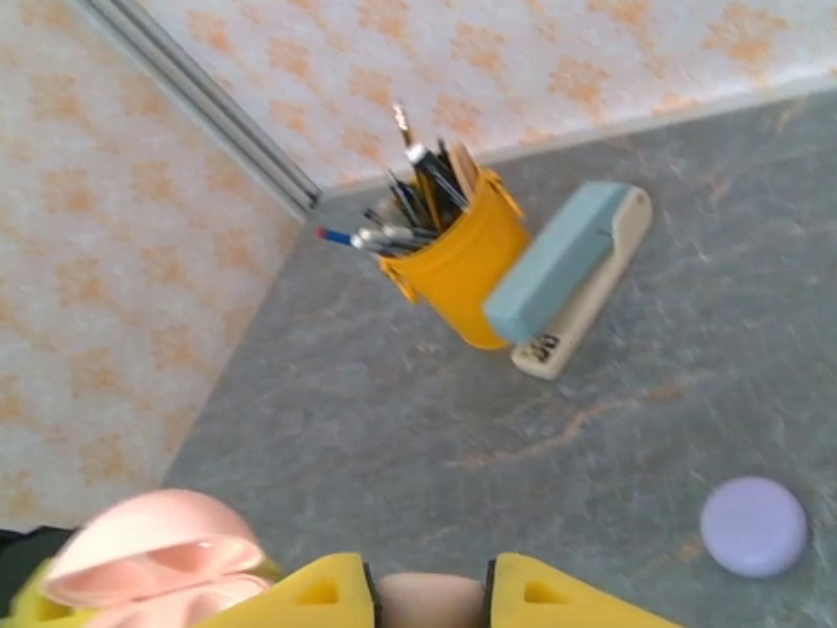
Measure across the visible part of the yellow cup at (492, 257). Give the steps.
Actual size ~ 8.6 cm
Edges: (435, 308), (526, 229)
Apparent size = sqrt((526 - 435)**2 + (308 - 229)**2) = 121 px
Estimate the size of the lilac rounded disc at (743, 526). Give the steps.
Actual size ~ 4.8 cm
Edges: (701, 526), (806, 526)
Apparent size = 806 - 701 = 105 px
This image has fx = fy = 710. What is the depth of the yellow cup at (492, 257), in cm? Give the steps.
Distance = focal length * actual size / apparent size = 710 * 8.6 / 121 = 50.5 cm
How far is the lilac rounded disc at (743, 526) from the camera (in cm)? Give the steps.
Distance = focal length * actual size / apparent size = 710 * 4.8 / 105 = 32.5 cm
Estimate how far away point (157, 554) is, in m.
0.152
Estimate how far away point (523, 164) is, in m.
0.673
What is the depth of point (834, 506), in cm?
34.5
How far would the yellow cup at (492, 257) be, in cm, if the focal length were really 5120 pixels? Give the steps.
Distance = focal length * actual size / apparent size = 5120 * 8.6 / 121 = 363.9 cm
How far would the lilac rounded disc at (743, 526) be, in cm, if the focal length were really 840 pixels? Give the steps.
Distance = focal length * actual size / apparent size = 840 * 4.8 / 105 = 38.4 cm
